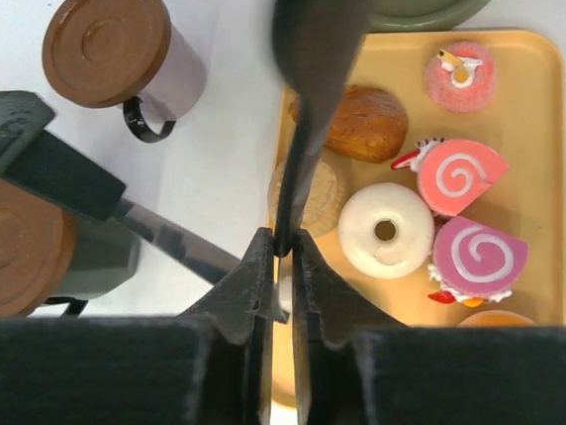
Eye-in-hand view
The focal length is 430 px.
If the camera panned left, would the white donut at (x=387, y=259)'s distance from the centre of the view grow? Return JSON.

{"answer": "yes"}

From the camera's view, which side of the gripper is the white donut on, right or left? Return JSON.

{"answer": "right"}

